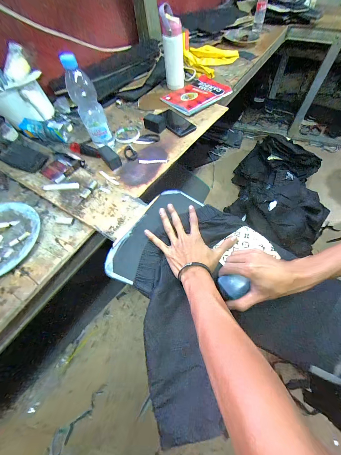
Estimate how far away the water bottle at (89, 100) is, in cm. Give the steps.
Edge pixels: (62, 52), (110, 148)
Real span ≈ 30.3 cm
Span in the image = √((110 - 62)² + (148 - 52)²) = 107 px
Focal length ≈ 190 px
Depth = focal length · real span / span in the image = 190 · 30.3 / 107 = 53.8 cm
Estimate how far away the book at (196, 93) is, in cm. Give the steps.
Edge pixels: (161, 100), (232, 91)
Real span ≈ 29.7 cm
Span in the image = √((232 - 161)² + (100 - 91)²) = 72 px
Depth = focal length · real span / span in the image = 190 · 29.7 / 72 = 78.4 cm
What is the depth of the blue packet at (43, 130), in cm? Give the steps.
Edge pixels: (19, 128), (67, 131)
Real span ≈ 15.9 cm
Span in the image = √((67 - 19)² + (131 - 128)²) = 48 px
Depth = focal length · real span / span in the image = 190 · 15.9 / 48 = 62.9 cm
